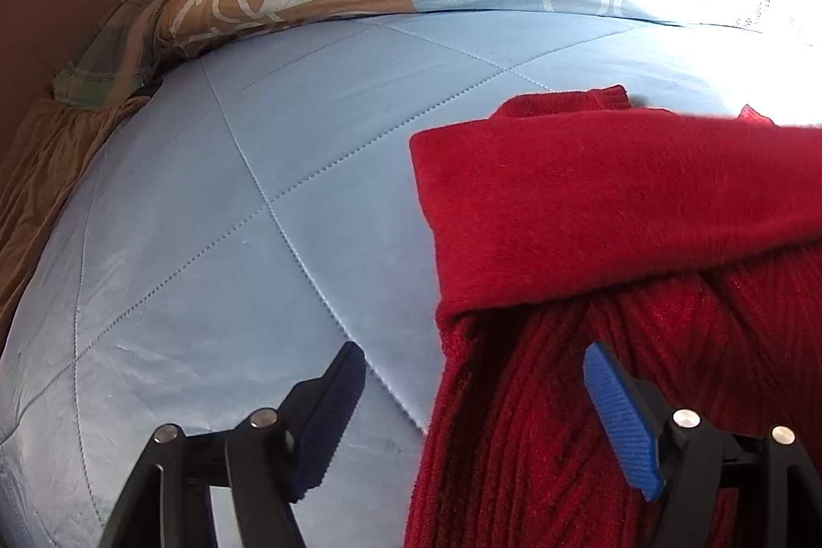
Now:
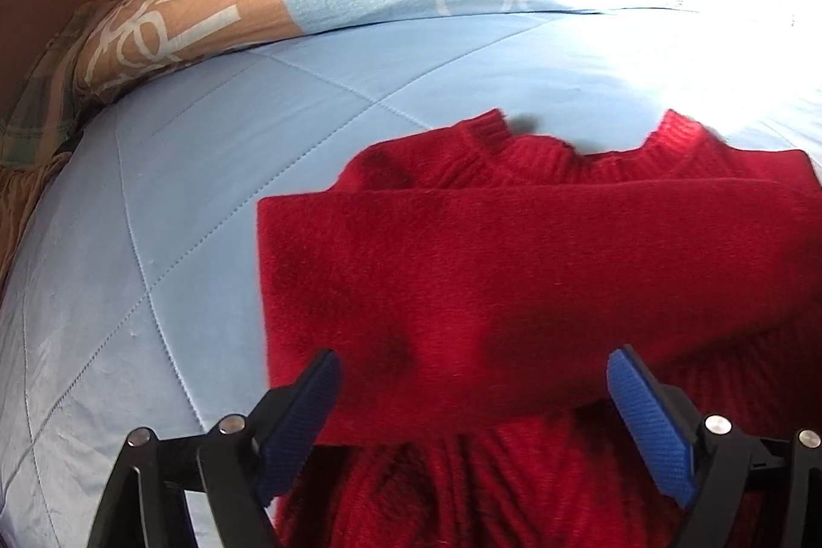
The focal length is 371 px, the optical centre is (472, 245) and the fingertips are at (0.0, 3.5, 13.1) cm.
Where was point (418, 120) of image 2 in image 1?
[548, 87]
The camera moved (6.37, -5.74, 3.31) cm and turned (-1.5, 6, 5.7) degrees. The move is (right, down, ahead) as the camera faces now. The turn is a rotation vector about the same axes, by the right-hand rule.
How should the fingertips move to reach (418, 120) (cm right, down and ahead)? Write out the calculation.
Same point in image 1: (548, 87)
Lens distortion: too large to triangulate
Estimated depth ≈ 27.3 cm
Right of the camera ≈ -4.2 cm
Down from the camera ≈ -9.6 cm
Offset = (right, down, depth) − fingertips = (-4.2, -9.6, 27.3) − (0.0, 3.5, 13.1) = (-4.2, -13.1, 14.2) cm
Between the fingers? no
